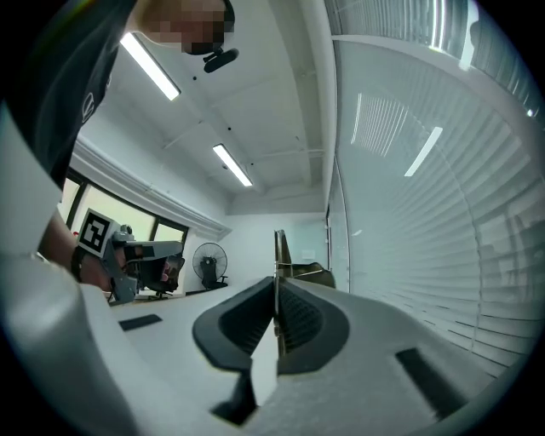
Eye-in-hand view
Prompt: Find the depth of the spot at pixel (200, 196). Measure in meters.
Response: About 3.18 metres.

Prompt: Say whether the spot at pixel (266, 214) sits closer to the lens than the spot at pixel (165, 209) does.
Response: No.

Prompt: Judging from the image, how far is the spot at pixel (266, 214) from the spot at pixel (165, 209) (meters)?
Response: About 2.56 metres.

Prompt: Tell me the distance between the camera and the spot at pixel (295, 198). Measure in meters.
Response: About 3.50 metres.

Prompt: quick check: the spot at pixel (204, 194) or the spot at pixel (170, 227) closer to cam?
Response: The spot at pixel (170, 227).

